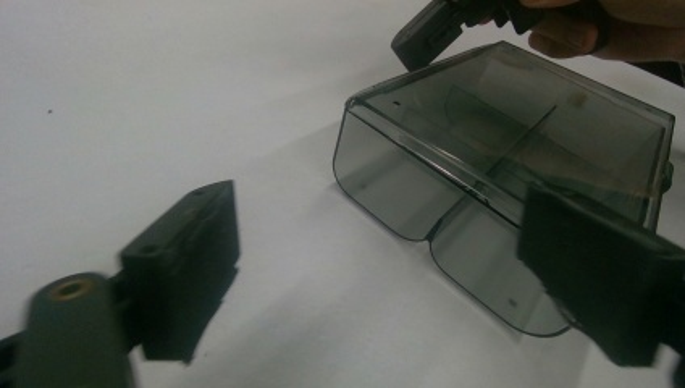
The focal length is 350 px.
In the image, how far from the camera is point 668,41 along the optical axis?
0.217m

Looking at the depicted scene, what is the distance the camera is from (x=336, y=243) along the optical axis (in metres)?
0.160

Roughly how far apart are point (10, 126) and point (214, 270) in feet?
0.522

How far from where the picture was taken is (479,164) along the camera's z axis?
0.153 m

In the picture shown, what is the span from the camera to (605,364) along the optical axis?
0.484 ft

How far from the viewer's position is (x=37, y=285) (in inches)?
4.63

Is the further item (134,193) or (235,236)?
(134,193)

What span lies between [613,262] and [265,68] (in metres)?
0.242

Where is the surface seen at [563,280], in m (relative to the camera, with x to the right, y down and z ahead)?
(0.052, 0.020, 0.082)

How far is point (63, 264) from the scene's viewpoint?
124 mm

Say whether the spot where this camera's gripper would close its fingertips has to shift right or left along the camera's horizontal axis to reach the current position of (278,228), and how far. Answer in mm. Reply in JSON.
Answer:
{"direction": "left", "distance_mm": 39}

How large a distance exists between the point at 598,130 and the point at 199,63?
0.257 meters

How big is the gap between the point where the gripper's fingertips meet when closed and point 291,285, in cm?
5.3

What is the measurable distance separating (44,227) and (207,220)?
0.330 feet

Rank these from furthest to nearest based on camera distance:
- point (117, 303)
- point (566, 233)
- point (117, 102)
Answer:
point (117, 102) → point (566, 233) → point (117, 303)

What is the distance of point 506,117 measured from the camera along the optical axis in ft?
0.627

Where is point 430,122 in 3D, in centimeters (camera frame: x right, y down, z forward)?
(4.2, -3.5, 16.9)

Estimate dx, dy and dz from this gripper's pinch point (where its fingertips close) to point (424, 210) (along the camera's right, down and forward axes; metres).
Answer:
(0.027, 0.006, 0.048)

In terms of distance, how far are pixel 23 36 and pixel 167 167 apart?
152 millimetres

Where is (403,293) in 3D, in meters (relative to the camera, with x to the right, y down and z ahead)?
(0.026, 0.042, 0.149)

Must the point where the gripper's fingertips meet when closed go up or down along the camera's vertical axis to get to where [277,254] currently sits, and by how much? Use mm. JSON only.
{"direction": "down", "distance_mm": 23}

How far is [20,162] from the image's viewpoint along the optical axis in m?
0.151

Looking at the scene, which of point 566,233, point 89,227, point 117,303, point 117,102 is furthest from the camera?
point 117,102

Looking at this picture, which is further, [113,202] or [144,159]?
[144,159]

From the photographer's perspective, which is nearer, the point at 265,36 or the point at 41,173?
the point at 41,173

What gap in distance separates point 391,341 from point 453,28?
0.182 meters

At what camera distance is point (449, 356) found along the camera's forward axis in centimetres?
13.4
